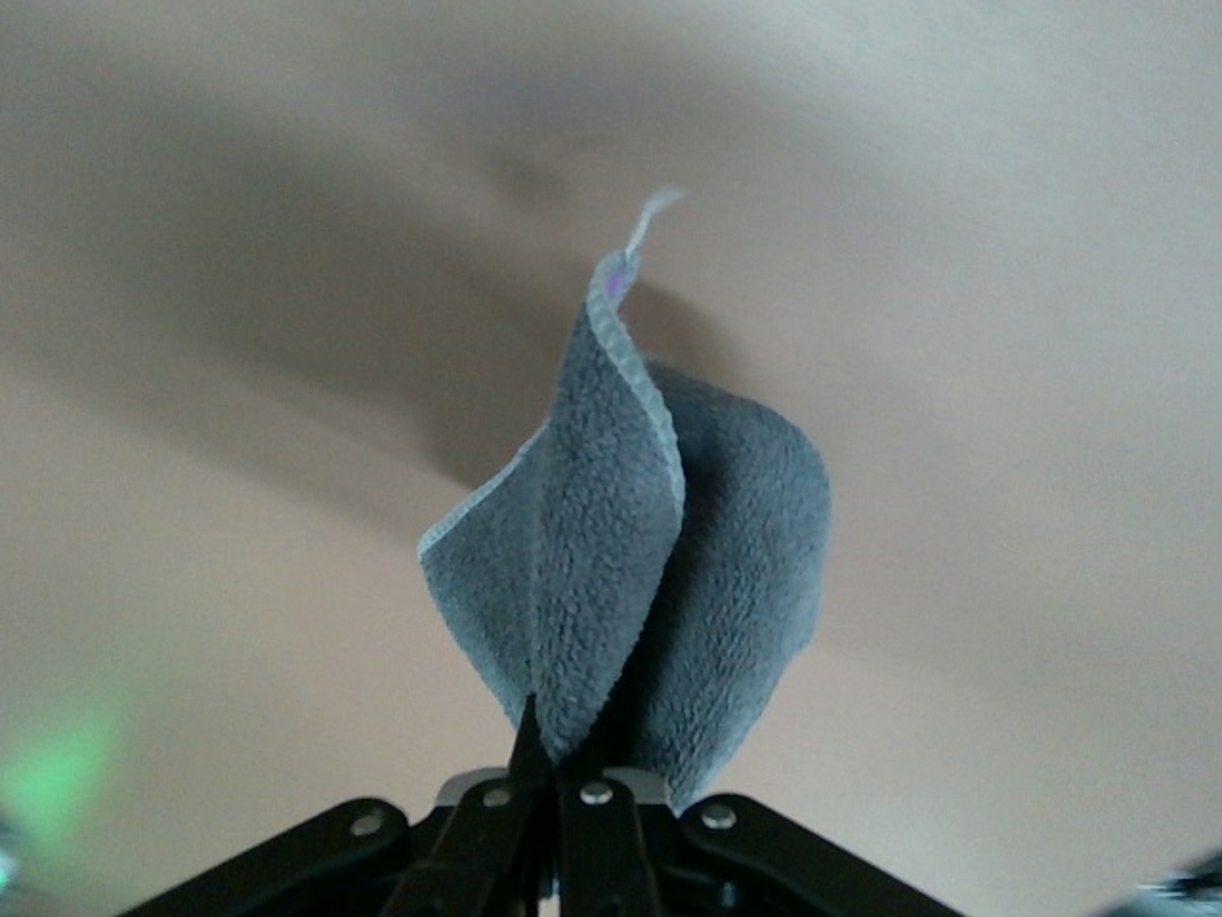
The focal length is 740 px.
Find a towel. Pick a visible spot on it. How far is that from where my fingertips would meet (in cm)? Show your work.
Where the fingertips would meet: at (567, 730), depth ≈ 16.4 cm
Towel: at (634, 562), depth ≈ 14.0 cm
Ahead = object depth - fingertip depth = 14.0 - 16.4 = -2.4 cm
Right of the fingertips ≈ 1.4 cm
Down from the fingertips ≈ -4.1 cm
Distance = √(ahead² + right² + down²) = √((-2.4)² + 1.4² + (-4.1)²) = 5.0 cm
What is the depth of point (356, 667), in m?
0.369
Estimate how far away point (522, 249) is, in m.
0.254
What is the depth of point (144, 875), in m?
0.492
